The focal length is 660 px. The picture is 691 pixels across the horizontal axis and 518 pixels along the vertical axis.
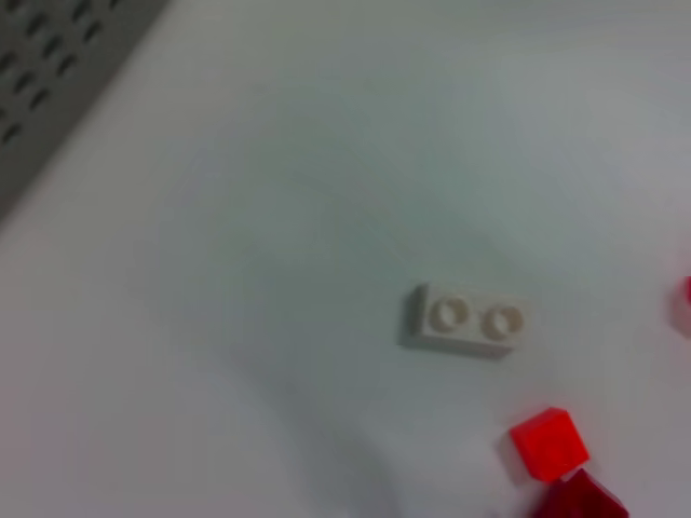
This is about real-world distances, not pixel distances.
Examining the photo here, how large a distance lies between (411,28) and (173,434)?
141 mm

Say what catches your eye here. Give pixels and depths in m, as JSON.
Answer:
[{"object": "white two-stud block", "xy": [466, 319], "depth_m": 0.186}]

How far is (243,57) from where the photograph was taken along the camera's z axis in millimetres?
200

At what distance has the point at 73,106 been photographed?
167 millimetres

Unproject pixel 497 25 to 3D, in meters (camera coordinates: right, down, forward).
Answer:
(0.050, -0.075, 0.210)

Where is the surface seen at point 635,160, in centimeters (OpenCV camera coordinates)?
(9.3, -3.3, 20.9)

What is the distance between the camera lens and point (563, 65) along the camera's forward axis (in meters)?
0.210

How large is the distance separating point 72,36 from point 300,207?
0.249 feet

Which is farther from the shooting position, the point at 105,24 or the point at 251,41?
the point at 251,41

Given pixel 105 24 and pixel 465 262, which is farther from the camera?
pixel 465 262

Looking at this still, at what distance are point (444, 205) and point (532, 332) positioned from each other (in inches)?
1.84

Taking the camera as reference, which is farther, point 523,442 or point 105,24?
point 523,442

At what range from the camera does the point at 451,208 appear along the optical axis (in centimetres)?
20.1

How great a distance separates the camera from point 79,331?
0.184 metres

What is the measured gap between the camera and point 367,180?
0.653 ft

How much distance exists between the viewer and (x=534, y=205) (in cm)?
20.4

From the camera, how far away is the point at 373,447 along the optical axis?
190mm
